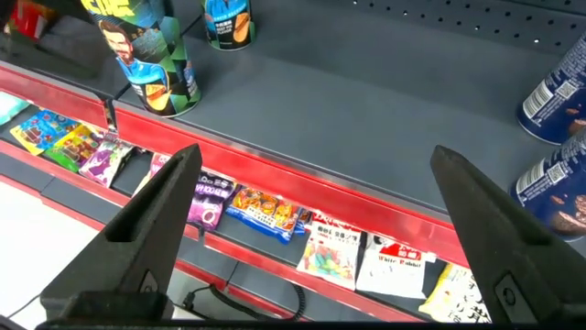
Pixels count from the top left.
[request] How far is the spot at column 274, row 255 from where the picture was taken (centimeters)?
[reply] 66.6 centimeters
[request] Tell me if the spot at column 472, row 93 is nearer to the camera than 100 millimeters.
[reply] nope
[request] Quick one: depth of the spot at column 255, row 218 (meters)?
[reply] 0.681 meters
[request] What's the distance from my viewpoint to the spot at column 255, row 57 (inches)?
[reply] 15.4 inches
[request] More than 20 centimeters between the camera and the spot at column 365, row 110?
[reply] yep
